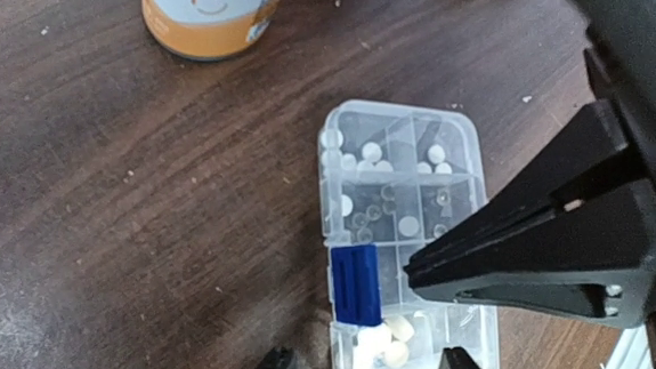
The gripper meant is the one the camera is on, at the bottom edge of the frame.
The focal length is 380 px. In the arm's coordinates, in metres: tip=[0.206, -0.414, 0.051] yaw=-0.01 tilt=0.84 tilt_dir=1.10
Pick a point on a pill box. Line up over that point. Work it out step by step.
Pill box: pixel (402, 207)
Spot straight below the gripper: (317, 343)
Offset right in the image ≈ 0.032 m
Offset up in the image ≈ 0.053 m
Image right, in the arm's axes = (cos(yaw), sin(yaw)) = (cos(-0.01), sin(-0.01)) = (1.000, -0.010)
Image up, in the arm's axes = (-sin(yaw), cos(yaw)) = (0.010, 1.000)
Move = offset right * image right + offset up * image up = 0.032 * (1.000, -0.010) + 0.053 * (0.010, 1.000) = (0.033, 0.053) m
Target = tip + move = (0.206, -0.414) + (0.033, 0.053) = (0.239, -0.361) m
Distance to move = sqrt(0.033^2 + 0.053^2) = 0.062 m
Lined up before moving (within 0.02 m)? 0.062 >= 0.02, so no
